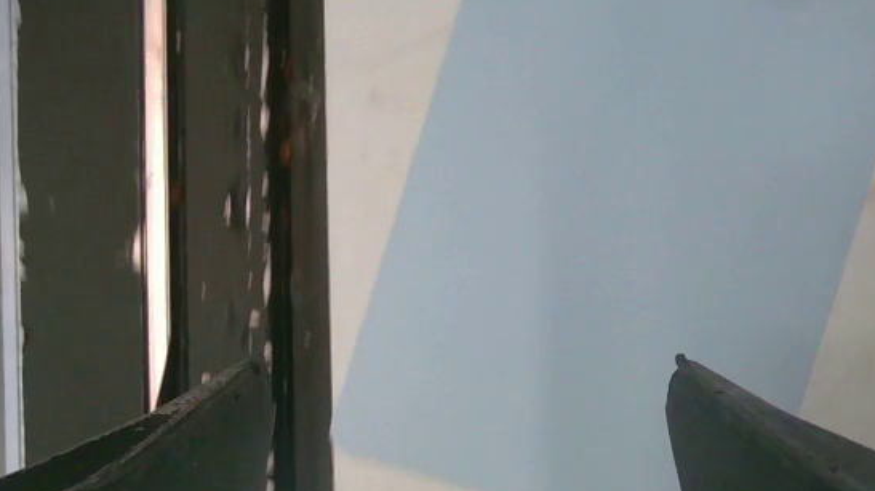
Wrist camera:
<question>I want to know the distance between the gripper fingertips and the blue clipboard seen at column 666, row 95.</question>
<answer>roughly 0.237 m</answer>
